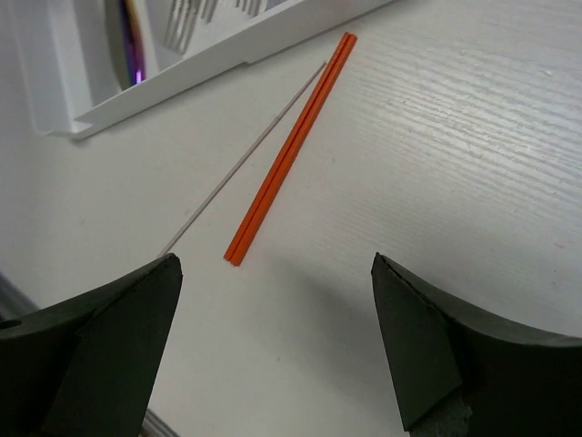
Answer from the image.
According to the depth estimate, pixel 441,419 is 3 inches from the camera.
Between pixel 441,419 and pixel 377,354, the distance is 7 inches.
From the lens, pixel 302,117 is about 10 inches away.
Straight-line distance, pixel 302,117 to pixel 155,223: 7 inches.
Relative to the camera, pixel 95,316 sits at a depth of 3 inches.
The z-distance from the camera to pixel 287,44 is 10 inches.
